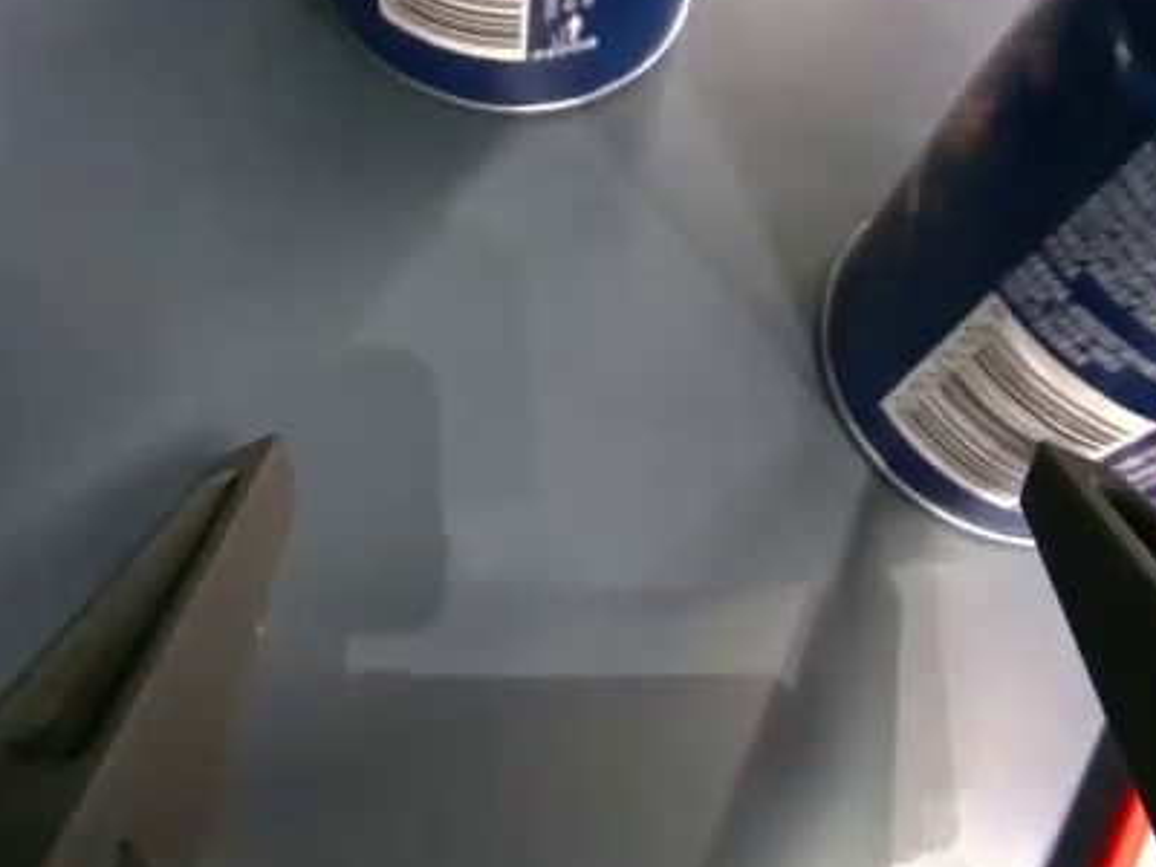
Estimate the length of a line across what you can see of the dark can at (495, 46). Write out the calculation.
Actual size: about 5.4 cm
Edge pixels: (362, 46), (669, 46)
Apparent size = 669 - 362 = 307 px
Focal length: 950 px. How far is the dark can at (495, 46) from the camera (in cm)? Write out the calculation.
Depth = focal length * actual size / apparent size = 950 * 5.4 / 307 = 16.7 cm
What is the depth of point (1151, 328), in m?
0.098
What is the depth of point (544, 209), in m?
0.165
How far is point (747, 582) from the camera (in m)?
0.149
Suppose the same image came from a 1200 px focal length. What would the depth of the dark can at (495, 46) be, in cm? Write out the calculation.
Depth = focal length * actual size / apparent size = 1200 * 5.4 / 307 = 21.1 cm
